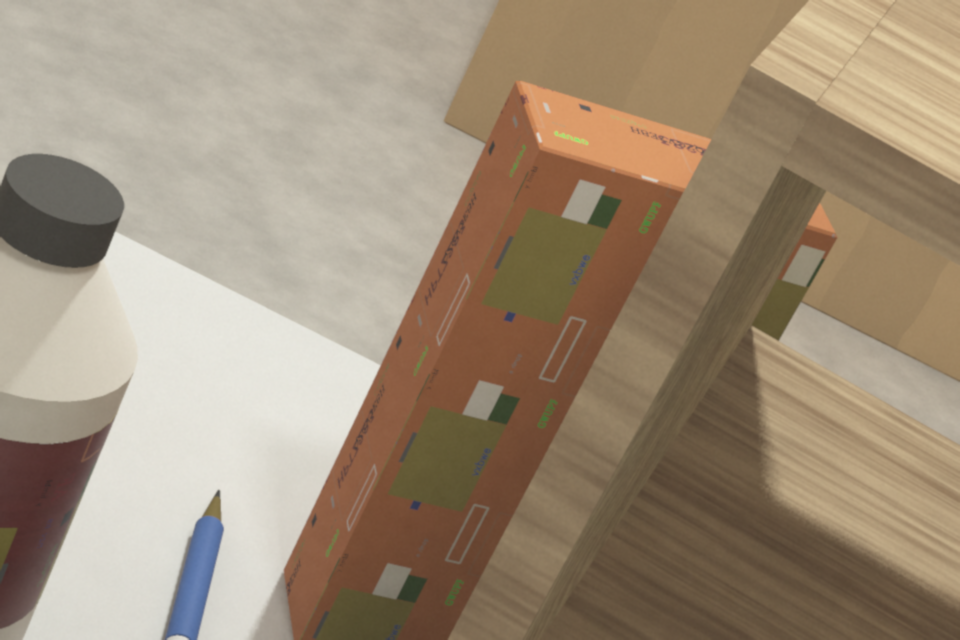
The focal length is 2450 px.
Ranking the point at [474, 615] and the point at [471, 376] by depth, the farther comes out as the point at [471, 376].
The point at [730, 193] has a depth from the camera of 37.8 cm.
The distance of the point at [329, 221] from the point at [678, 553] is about 198.6 cm.
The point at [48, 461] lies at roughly 60.9 cm from the camera.
